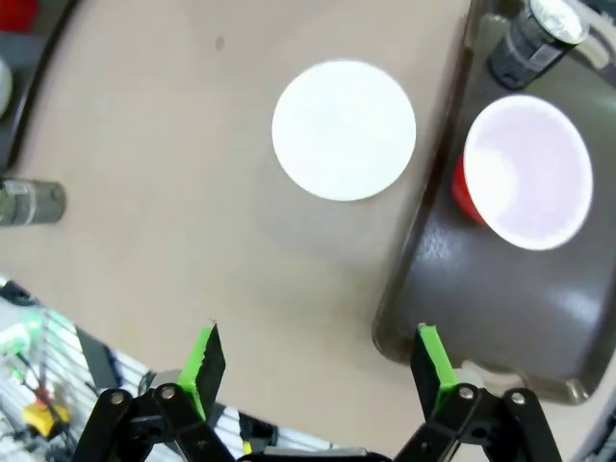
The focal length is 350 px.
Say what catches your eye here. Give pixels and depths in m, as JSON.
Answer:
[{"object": "bowl", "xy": [344, 130], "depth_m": 0.263}]

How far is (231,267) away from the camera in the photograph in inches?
12.91

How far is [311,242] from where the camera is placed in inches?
12.55

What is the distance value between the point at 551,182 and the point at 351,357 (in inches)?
9.21

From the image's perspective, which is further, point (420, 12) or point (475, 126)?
point (420, 12)

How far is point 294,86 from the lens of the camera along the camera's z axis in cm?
26.4

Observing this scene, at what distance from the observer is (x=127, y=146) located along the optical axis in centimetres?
33.3

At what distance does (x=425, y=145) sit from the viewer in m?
0.30

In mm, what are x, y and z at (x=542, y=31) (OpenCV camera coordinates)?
(165, -148, 179)

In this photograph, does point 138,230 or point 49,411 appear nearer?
point 138,230

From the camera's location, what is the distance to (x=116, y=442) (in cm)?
7.1

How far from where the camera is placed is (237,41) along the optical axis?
1.030ft

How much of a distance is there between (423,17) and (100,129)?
370 mm

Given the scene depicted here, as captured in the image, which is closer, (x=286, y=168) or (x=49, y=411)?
(x=286, y=168)

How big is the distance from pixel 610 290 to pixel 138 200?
52.7 cm

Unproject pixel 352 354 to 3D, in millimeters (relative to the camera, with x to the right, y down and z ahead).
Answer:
(38, 111, 321)

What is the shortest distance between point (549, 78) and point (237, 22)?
0.33 metres

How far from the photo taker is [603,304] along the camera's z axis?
0.29 meters
